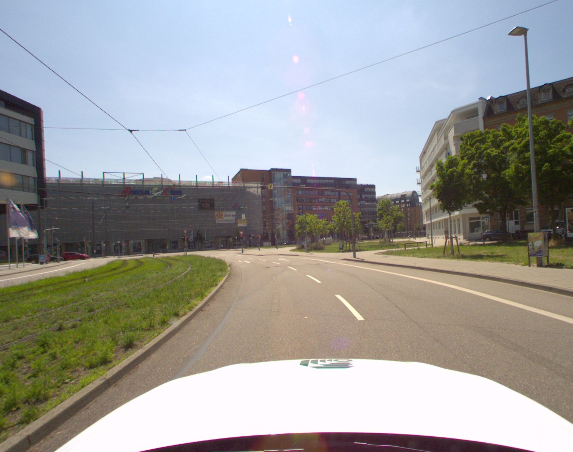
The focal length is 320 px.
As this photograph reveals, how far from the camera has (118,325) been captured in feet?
20.5

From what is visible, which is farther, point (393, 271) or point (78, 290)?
point (393, 271)

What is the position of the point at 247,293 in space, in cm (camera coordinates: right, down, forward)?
(-115, 210, 1022)

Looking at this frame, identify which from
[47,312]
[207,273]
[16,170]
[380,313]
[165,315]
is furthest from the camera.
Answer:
[16,170]

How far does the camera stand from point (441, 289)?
347 inches

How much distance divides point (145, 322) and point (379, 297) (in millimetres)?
5397

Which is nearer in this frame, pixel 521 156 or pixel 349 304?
pixel 349 304

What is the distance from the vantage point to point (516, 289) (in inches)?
315

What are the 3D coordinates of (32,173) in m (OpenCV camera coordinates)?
(-34.52, -6.96, 49.04)

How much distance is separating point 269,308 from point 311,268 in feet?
38.1

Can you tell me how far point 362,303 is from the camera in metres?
7.51

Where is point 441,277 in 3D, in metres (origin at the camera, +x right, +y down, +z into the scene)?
(5.92, 1.91, 11.58)

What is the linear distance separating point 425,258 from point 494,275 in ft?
30.7

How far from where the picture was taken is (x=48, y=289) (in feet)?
46.9

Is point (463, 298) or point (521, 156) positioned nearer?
point (463, 298)

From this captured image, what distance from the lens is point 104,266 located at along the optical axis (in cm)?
2988

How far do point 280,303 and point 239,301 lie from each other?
133cm

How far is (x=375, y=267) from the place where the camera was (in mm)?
17900

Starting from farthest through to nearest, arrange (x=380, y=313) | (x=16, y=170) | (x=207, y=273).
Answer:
1. (x=16, y=170)
2. (x=207, y=273)
3. (x=380, y=313)

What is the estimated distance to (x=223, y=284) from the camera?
39.7 ft

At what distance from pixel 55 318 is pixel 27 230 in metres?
34.1

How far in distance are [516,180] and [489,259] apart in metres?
8.87

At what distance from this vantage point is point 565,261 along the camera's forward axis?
35.8 ft
